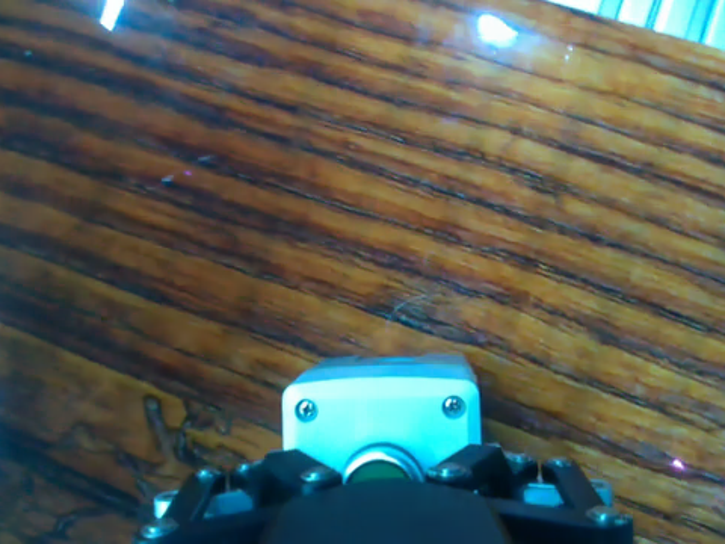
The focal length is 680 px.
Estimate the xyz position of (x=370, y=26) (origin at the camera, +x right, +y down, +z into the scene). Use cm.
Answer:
(0.4, -11.2, 31.2)

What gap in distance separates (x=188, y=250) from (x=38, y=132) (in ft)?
0.301

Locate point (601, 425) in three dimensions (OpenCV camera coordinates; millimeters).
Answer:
(110, 70, 309)

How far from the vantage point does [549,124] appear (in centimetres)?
30.4

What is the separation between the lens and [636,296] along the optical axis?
303 mm

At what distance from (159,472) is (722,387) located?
0.873 feet

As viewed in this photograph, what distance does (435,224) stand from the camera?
314 mm

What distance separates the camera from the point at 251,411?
33.1cm

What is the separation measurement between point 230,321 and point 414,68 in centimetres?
14.6

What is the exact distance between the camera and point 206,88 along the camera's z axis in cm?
32.4

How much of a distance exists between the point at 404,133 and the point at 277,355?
120 millimetres

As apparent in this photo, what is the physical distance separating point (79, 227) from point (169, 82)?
0.270 feet

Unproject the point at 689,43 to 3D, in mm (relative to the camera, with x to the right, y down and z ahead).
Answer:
(144, -101, 294)

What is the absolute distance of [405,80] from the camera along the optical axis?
12.27 inches

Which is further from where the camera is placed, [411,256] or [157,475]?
[157,475]

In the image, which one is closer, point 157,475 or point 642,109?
point 642,109

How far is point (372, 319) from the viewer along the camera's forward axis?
32.0cm

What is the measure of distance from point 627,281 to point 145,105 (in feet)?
0.783

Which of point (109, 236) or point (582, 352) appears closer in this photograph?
point (582, 352)

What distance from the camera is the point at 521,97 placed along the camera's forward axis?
0.305m

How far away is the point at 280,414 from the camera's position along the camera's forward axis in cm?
32.9
